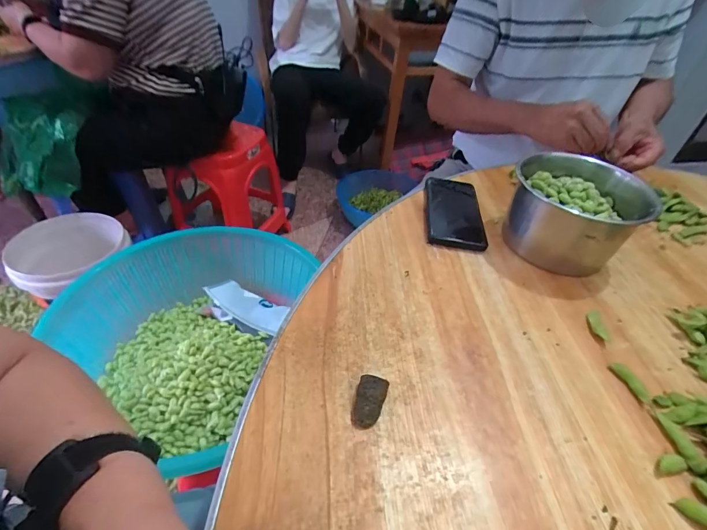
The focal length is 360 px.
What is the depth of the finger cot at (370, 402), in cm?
28.8
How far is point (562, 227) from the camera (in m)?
0.402
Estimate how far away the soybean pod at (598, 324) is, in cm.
37.1
